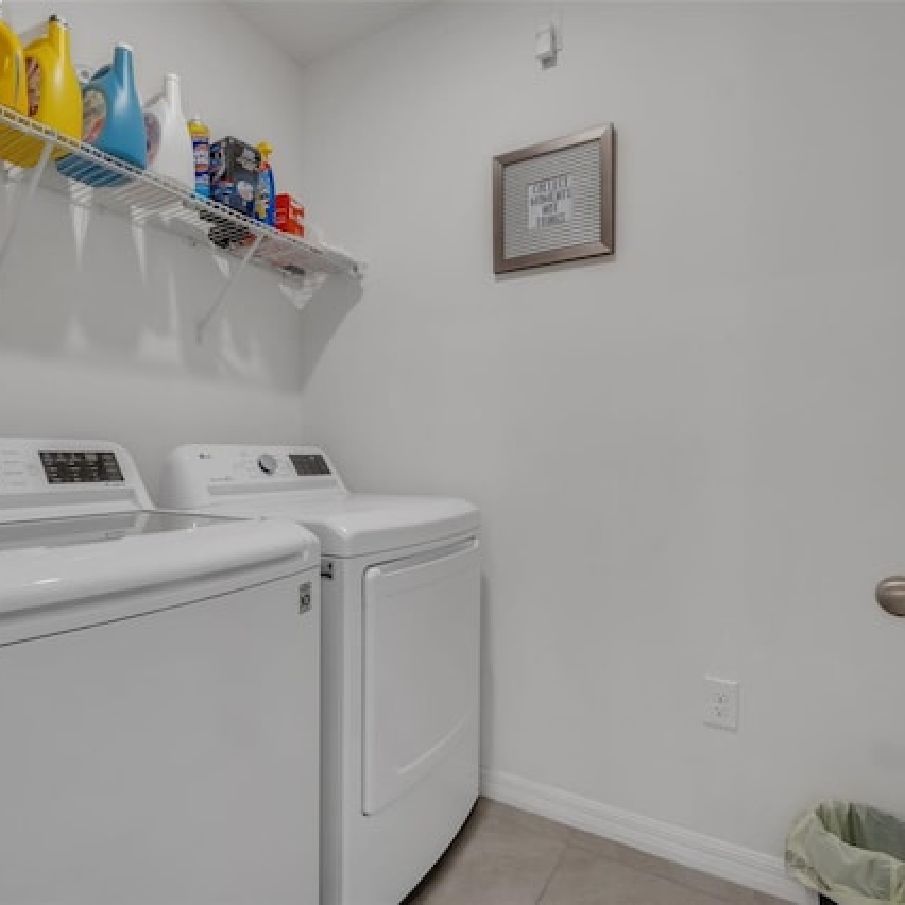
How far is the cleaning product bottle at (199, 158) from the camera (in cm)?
175.9
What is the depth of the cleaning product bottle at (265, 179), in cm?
192.5
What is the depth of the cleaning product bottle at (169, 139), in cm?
163.6
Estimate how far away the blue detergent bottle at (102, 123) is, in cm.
145.5
